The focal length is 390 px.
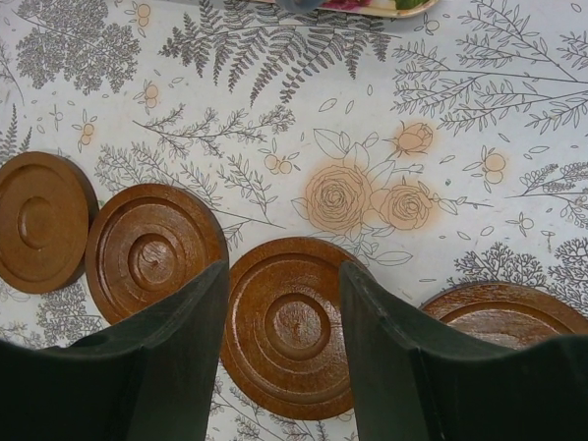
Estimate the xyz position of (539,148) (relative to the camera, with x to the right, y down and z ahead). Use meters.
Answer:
(0.130, -0.038, 0.205)

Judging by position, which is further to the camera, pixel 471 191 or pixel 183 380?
pixel 471 191

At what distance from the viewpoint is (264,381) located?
23.8 centimetres

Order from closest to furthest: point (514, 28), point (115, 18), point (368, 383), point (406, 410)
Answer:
point (406, 410)
point (368, 383)
point (514, 28)
point (115, 18)

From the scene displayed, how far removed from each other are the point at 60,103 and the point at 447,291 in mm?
309

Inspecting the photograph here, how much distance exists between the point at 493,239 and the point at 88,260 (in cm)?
26.4

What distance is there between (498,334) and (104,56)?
1.045 feet

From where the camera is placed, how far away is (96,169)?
286mm

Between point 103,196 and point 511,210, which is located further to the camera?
point 103,196

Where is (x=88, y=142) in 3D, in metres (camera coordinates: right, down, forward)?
(-0.156, -0.059, 0.288)

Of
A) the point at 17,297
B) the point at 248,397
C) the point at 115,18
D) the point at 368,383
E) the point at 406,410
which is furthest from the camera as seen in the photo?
the point at 17,297

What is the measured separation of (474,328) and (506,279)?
0.106 ft

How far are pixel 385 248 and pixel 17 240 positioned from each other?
281 millimetres

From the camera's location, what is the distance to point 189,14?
26.3cm

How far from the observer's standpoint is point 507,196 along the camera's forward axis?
20.9 centimetres

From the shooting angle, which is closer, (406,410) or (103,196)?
(406,410)

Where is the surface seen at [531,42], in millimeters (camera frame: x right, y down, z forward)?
(126, -95, 206)

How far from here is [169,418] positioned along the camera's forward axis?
76 millimetres

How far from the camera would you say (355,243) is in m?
0.232

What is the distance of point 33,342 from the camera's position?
30.4 cm

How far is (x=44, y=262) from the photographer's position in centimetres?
28.9

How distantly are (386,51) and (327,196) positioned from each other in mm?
92

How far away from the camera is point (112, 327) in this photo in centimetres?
8.5
